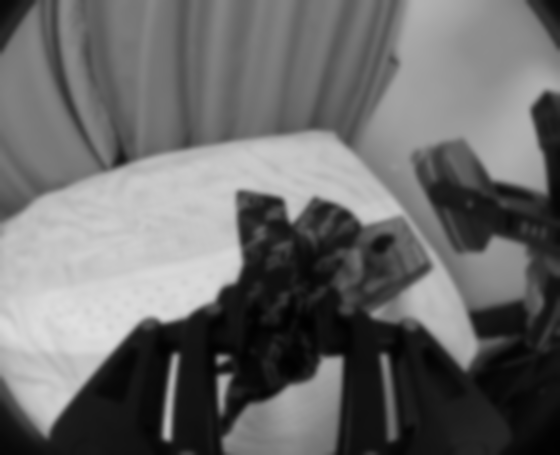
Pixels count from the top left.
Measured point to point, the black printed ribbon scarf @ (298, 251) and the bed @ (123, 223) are 0.571 m apart.
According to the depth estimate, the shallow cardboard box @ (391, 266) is 0.462 m from the camera.
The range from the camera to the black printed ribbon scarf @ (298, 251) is 0.091 m.
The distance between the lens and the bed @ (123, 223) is 0.469 m.
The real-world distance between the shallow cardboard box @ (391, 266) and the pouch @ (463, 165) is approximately 0.397 m.
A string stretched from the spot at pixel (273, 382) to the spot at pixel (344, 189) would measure 0.645 m.
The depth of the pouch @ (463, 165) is 0.120 m.
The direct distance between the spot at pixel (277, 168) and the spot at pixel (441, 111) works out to 0.623 m.
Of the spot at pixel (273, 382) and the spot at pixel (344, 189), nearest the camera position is the spot at pixel (273, 382).
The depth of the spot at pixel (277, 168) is 0.648 m.
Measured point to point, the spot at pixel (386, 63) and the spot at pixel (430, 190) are 0.826 m apart.
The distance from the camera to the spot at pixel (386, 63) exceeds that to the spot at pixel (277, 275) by 0.541 m.
